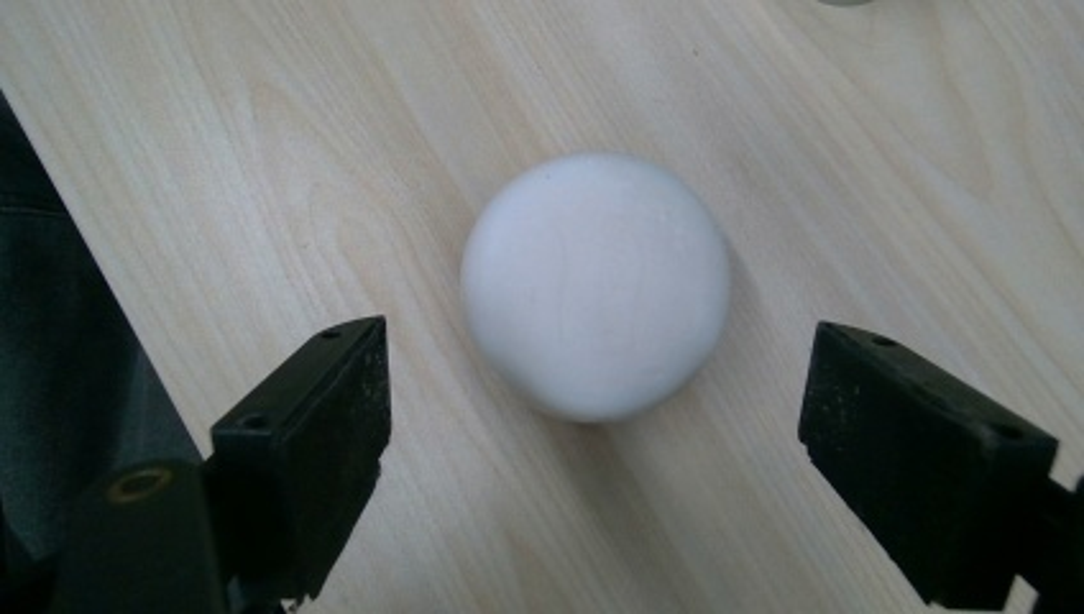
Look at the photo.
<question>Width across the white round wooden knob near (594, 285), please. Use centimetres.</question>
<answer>6.1 cm.</answer>
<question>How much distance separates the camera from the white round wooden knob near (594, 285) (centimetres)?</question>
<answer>12.8 cm.</answer>
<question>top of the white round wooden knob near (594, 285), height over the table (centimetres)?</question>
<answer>3.6 cm.</answer>
